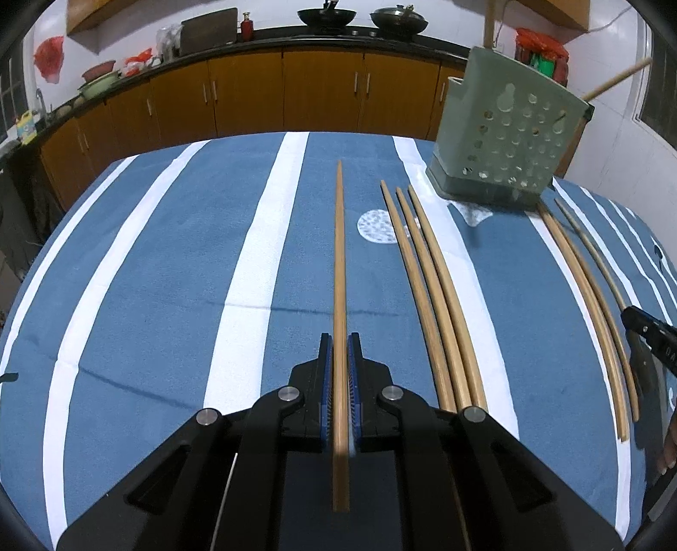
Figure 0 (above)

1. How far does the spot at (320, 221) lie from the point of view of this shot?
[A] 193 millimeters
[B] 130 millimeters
A
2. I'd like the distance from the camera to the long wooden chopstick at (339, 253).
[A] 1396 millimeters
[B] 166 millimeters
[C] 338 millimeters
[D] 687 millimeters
B
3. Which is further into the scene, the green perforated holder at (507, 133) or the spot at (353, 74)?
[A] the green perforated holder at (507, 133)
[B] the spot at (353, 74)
B
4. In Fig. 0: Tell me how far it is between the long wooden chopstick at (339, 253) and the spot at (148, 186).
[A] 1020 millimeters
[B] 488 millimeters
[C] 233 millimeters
C
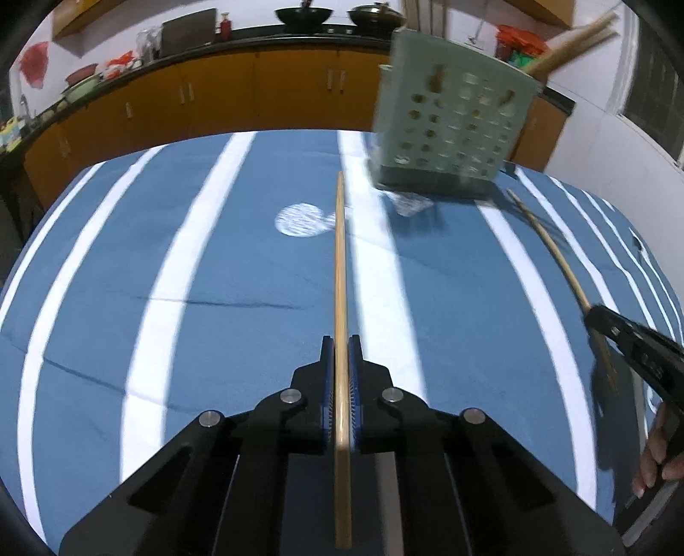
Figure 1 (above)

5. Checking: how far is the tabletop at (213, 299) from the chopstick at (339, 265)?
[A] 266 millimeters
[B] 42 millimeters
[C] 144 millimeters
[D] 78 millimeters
D
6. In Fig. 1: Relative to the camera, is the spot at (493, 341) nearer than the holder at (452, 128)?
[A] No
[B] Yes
B
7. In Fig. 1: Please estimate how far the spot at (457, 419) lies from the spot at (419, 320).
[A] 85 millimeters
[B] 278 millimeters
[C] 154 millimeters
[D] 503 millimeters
A
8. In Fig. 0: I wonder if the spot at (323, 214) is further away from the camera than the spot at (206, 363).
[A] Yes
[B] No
A
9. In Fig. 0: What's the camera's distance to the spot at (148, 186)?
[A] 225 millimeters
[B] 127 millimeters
A
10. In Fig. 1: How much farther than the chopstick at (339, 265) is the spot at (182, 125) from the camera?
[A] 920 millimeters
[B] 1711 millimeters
A
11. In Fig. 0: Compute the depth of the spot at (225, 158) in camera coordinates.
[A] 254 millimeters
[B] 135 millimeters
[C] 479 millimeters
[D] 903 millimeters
A
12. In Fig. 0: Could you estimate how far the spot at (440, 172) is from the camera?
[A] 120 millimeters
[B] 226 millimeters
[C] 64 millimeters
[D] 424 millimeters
B
